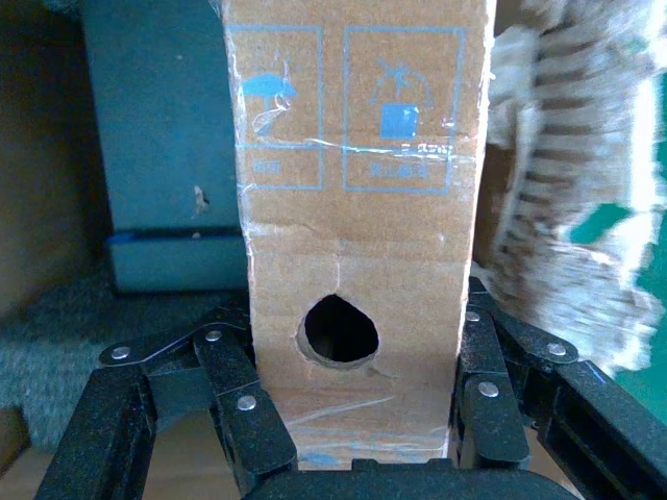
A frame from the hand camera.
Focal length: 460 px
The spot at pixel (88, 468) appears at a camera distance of 8 centimeters.
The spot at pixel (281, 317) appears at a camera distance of 10 centimeters.
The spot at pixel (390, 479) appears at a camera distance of 7 centimeters.
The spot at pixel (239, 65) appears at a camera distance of 9 centimeters.
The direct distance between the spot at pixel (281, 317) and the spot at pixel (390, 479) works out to 5 centimeters.
